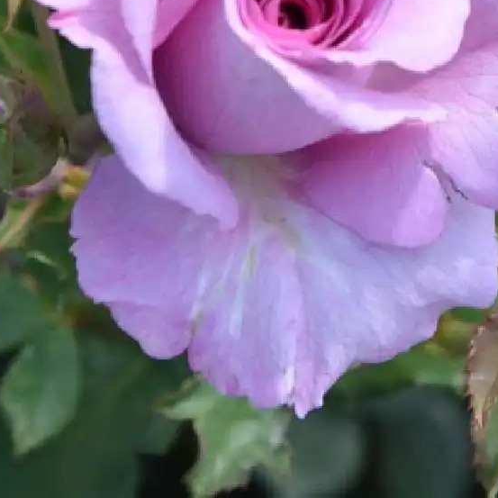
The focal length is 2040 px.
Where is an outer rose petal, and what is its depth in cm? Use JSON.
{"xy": [269, 284], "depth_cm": 26.1}
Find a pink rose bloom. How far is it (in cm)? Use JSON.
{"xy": [317, 56], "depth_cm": 25.9}
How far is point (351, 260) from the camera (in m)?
0.267
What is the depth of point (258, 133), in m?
0.265
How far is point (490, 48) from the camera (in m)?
0.272
